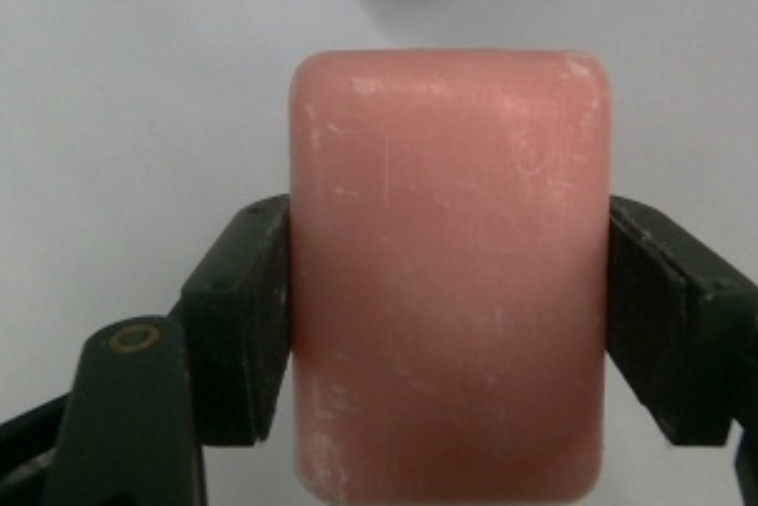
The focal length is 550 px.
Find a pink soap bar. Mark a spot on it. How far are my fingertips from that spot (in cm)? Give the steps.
Where the fingertips would meet: pixel (442, 240), depth ≈ 11.2 cm
Pink soap bar: pixel (449, 139), depth ≈ 7.0 cm
Ahead = object depth − fingertip depth = 7.0 − 11.2 = -4.2 cm
Right of the fingertips ≈ -0.2 cm
Down from the fingertips ≈ -1.5 cm
Total distance = √(ahead² + right² + down²) = √((-4.2)² + (-0.2)² + (-1.5)²) = 4.5 cm
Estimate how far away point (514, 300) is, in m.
0.072
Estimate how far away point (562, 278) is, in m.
0.073
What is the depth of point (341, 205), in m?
0.072
